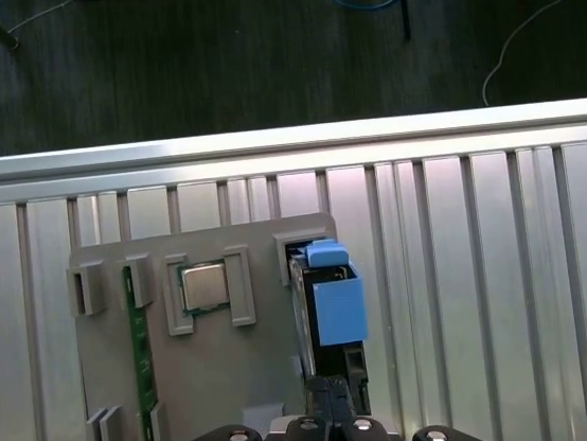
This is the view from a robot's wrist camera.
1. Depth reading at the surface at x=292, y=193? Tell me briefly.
It's roughly 333 mm from the lens.
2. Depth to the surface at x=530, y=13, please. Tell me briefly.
Its depth is about 1175 mm.
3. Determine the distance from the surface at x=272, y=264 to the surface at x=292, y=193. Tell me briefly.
The distance is about 58 mm.
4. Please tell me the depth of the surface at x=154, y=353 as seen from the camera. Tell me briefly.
About 320 mm from the camera.
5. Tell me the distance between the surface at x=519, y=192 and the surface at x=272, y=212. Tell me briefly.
It comes to 204 mm.
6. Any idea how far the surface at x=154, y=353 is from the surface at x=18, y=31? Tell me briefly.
About 1185 mm, straight-line.
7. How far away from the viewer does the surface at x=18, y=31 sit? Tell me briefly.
1113 mm, roughly.
